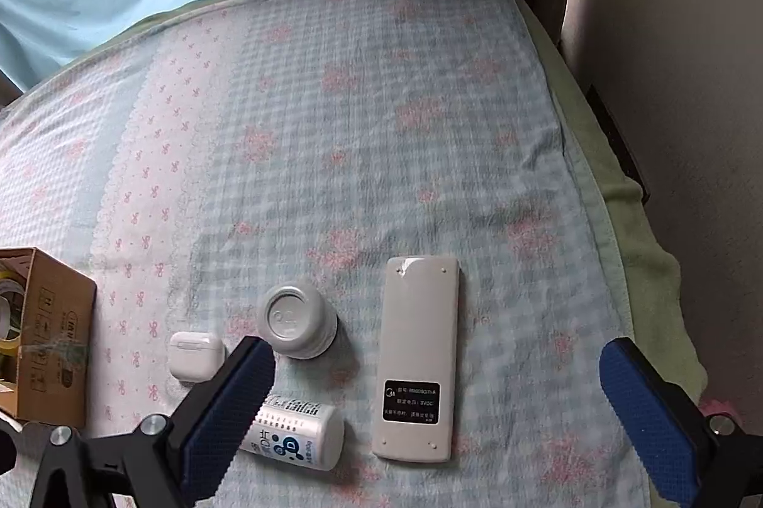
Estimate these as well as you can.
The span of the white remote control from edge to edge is 0.057 metres.
